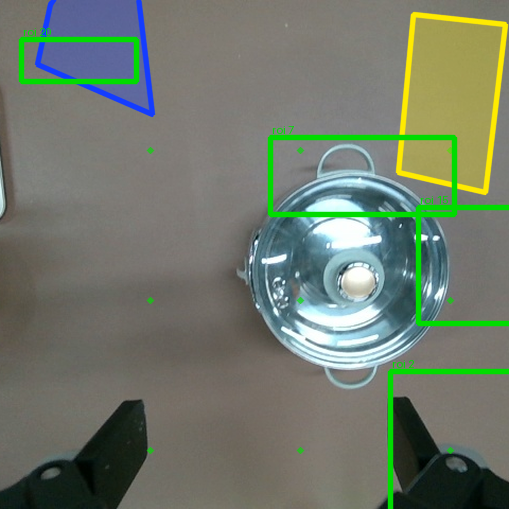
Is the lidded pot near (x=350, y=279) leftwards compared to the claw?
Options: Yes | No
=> No
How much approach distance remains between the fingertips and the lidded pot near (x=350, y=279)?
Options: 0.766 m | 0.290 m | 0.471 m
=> 0.290 m
